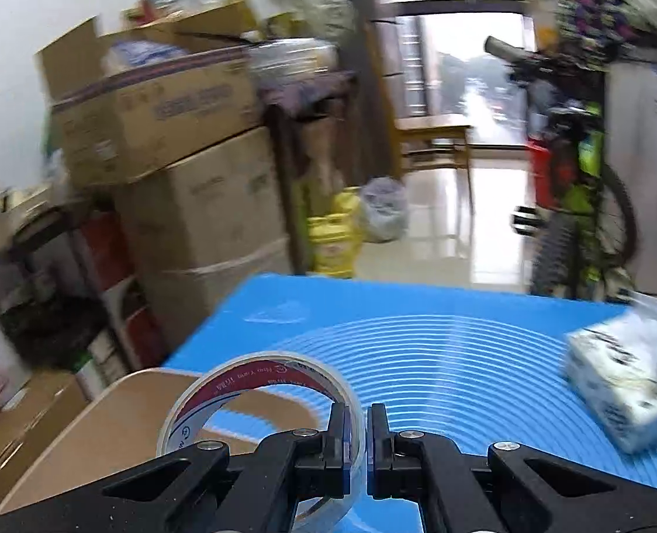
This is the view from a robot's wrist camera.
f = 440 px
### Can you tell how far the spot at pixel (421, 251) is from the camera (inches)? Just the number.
69.5

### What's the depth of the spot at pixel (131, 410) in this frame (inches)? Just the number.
13.2

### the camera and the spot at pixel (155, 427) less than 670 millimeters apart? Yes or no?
Yes

